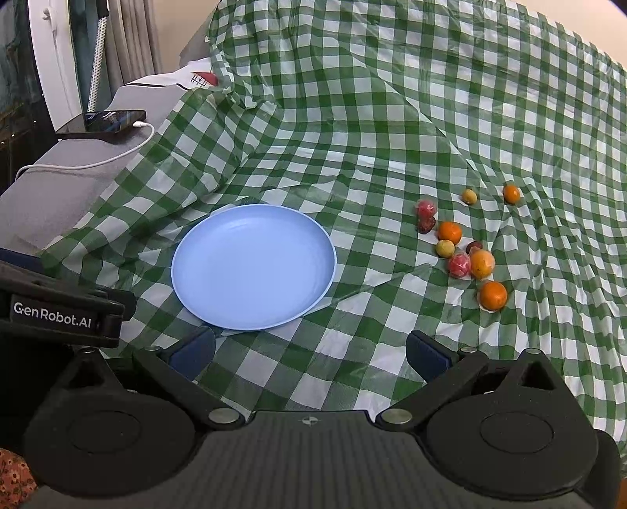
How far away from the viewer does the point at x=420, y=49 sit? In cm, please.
Roughly 49.1 centimeters from the viewpoint.

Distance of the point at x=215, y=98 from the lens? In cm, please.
Somewhere near 47.2 centimeters.

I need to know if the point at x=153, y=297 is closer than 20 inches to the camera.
Yes.

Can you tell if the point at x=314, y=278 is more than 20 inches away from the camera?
No.

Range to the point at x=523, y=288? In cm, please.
Around 33.0 centimeters.

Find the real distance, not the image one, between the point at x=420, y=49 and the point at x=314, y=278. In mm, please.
Just about 563 millimeters.

